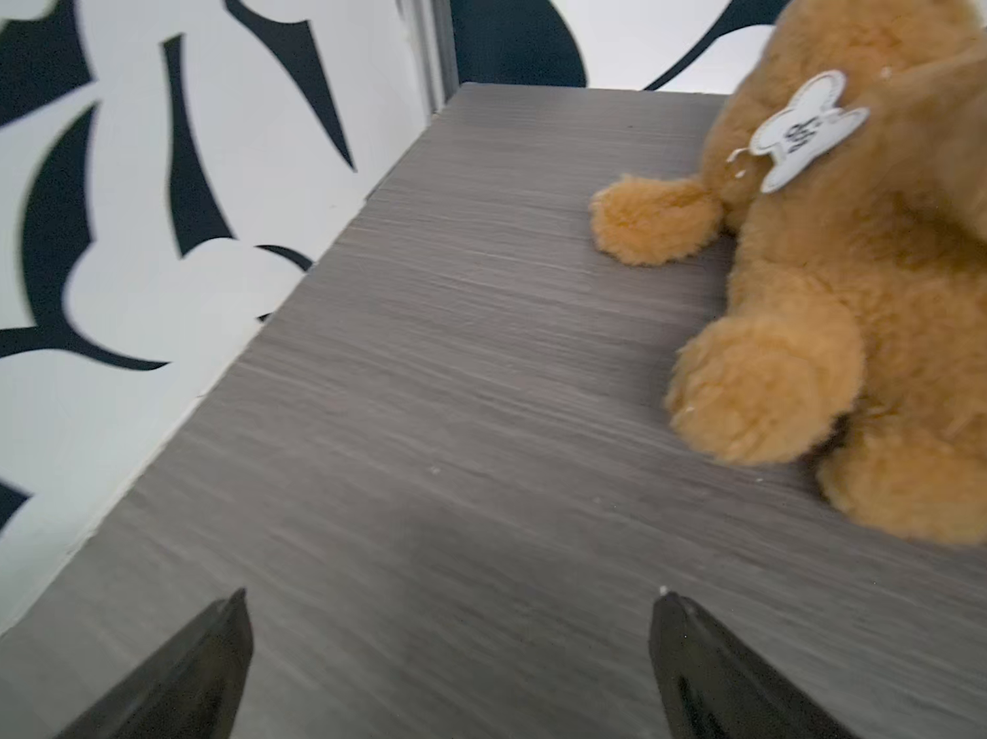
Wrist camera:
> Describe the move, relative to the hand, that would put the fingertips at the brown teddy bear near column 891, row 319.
14.6 centimeters right / 4.0 centimeters up / 7.2 centimeters forward
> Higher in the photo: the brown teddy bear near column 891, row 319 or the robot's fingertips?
the brown teddy bear near column 891, row 319
